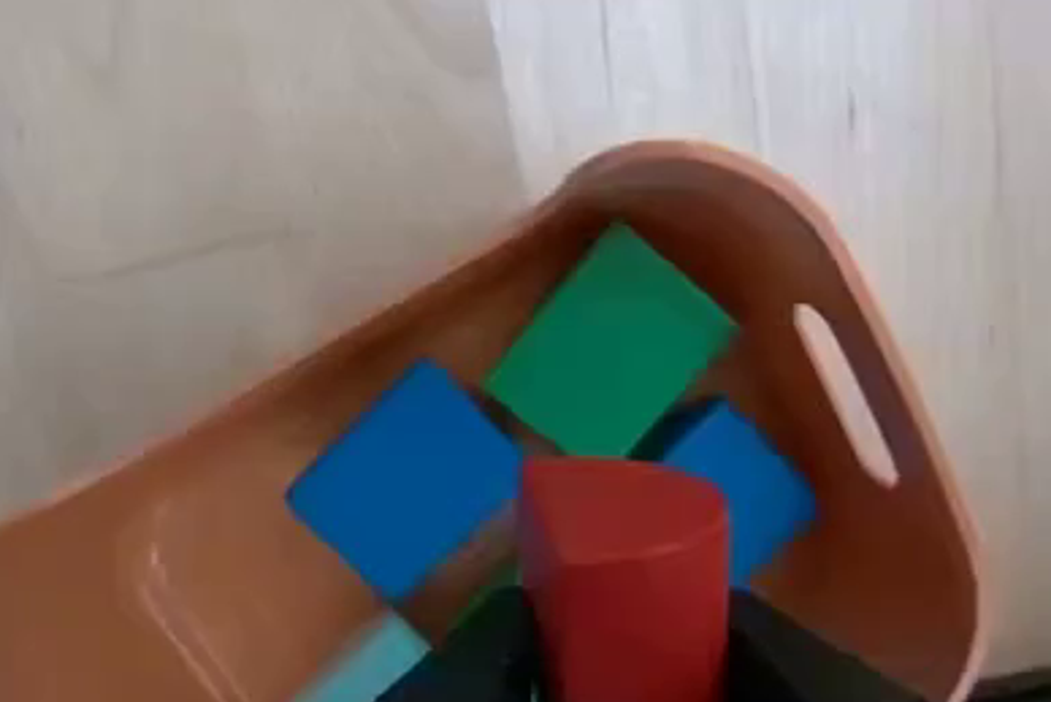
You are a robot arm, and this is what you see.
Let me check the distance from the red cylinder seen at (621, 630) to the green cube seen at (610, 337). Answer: Around 8.7 cm.
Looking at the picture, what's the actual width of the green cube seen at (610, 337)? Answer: Around 4.0 cm.
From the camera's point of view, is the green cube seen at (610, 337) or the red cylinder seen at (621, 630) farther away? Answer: The green cube.
